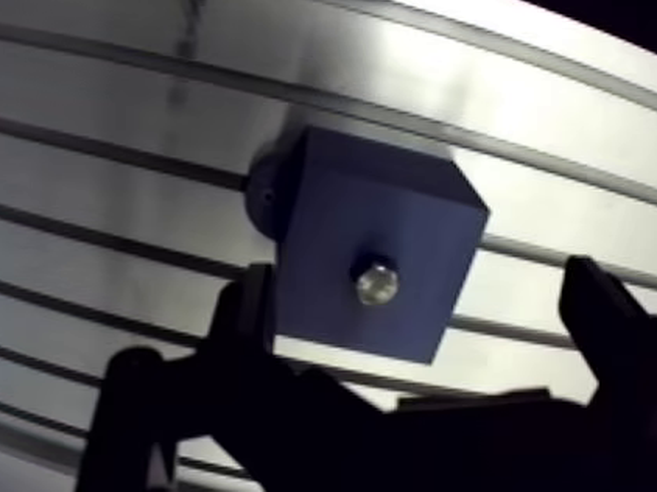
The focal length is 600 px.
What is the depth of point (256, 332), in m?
0.13
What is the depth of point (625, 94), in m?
0.28
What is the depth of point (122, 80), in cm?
27.9
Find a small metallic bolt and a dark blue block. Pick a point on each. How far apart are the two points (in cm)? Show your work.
Small metallic bolt: at (379, 279), depth ≈ 22.7 cm
Dark blue block: at (386, 204), depth ≈ 22.6 cm
Offset across the image ≈ 2.9 cm
Depth offset = 22.7 − 22.6 = 0.1 cm
Straight-line distance = √(offset across the image² + depth offset²) = √(2.9² + 0.1²) = 2.9 cm
